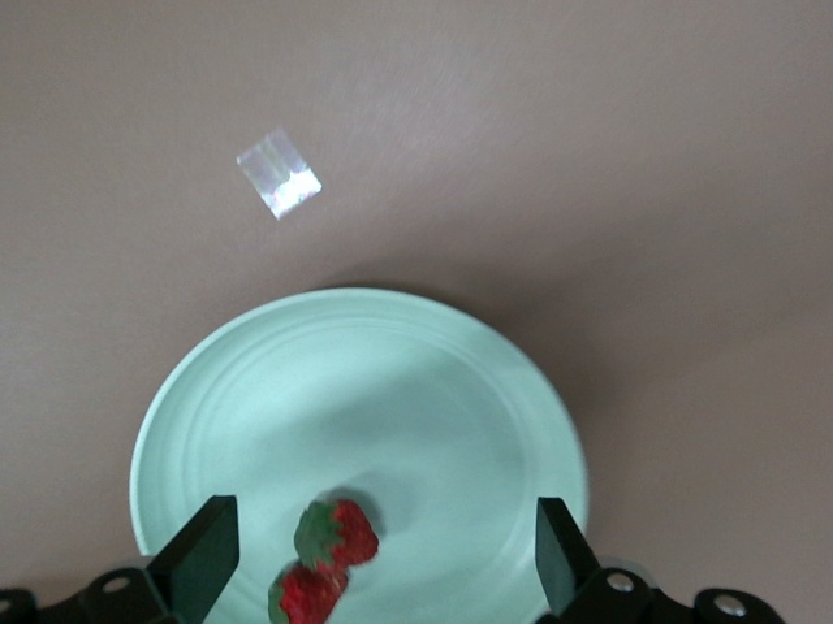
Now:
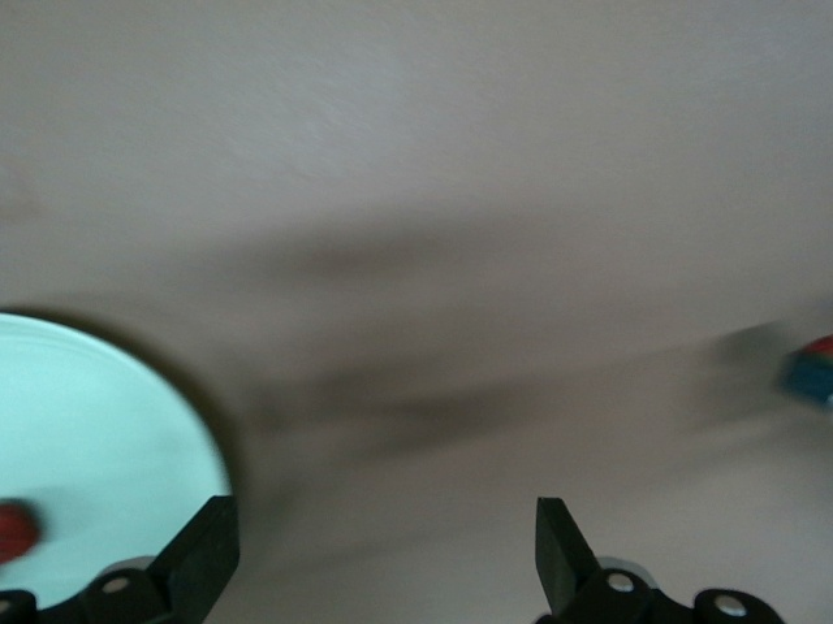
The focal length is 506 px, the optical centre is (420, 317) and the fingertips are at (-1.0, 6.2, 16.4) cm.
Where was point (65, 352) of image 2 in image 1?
[388, 323]
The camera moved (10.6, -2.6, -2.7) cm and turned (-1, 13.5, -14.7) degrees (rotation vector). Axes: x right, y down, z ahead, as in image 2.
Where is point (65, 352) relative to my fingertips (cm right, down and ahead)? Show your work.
Same point in image 1: (388, 323)
Lens distortion: small
Without the rotation = (388, 323) rotated by (1, -13.5, 14.7) degrees = (266, 290)
Parallax in x = 266 - 65 = 201 px
Pixels from centre = 266 - 420 = -154 px
Depth = (focal length * move right - pixels from centre * move ahead) / parallax = (506 * 10.6 - (-154) * (-2.7)) / 201 = (5363.6 - 415.8) / 201 = 4947.8 / 201 = 24.6 cm
Right of the camera: about -17.5 cm
Down from the camera: about 1.7 cm
From the fingertips = (right, down, depth) - fingertips = (-17.5, 1.7, 24.6) - (-1.0, 6.2, 16.4) = (-16.5, -4.5, 8.2) cm
Is that point where the fingertips would close? no
